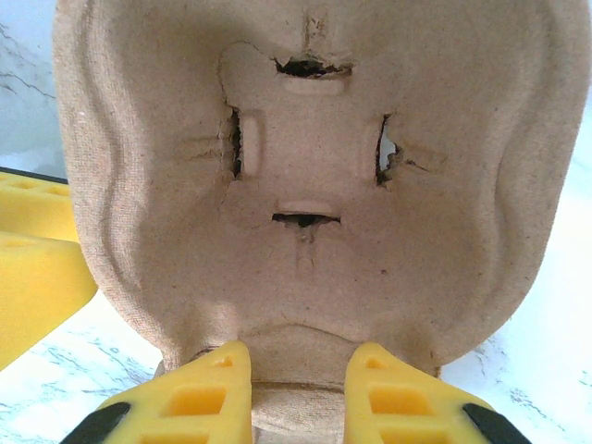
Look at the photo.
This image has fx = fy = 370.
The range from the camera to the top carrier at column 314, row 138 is 11.8 centimeters.
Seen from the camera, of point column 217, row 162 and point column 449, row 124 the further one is point column 217, row 162.
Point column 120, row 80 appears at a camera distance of 7.7 centimeters.
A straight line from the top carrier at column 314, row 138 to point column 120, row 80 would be 6.0 centimeters long.
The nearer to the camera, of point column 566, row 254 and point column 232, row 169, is point column 232, row 169.
